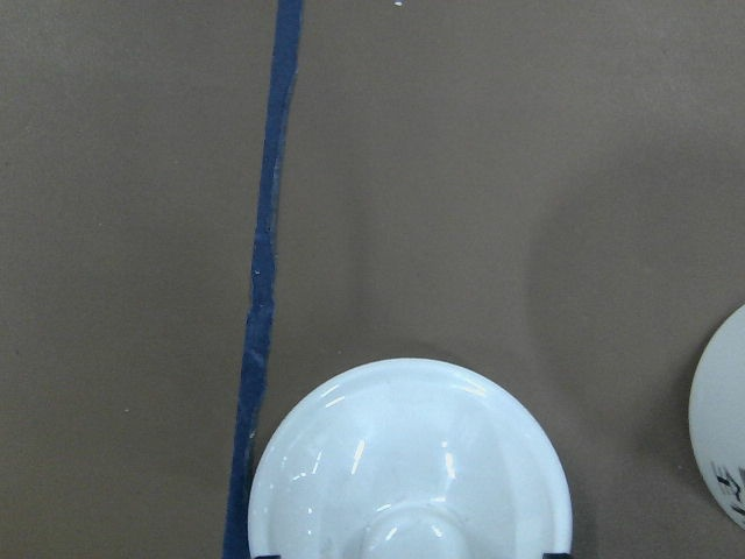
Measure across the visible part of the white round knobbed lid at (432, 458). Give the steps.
Actual size ~ 10.1 cm
Opposite edges: (261, 458), (558, 458)
Size in the image = 558 - 261 = 297 px
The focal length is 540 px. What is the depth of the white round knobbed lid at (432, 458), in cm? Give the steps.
Depth = focal length * actual size / size in the image = 540 * 10.1 / 297 = 18.4 cm
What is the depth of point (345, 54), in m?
0.204
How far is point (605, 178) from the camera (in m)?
0.201
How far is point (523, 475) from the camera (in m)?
0.184
